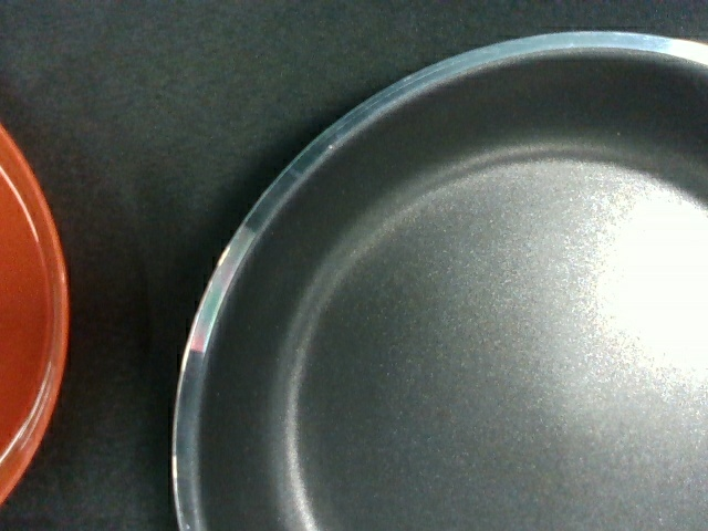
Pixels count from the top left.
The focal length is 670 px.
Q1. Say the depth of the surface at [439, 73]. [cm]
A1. I'd say 19.2 centimetres.

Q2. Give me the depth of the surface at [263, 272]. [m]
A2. It's about 0.201 metres away.

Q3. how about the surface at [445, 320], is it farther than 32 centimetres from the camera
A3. No.

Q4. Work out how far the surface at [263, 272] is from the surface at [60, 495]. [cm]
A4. It comes to 10.8 centimetres.

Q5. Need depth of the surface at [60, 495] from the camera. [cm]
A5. It's 22.8 centimetres away.

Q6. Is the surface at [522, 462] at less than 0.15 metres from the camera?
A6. No.

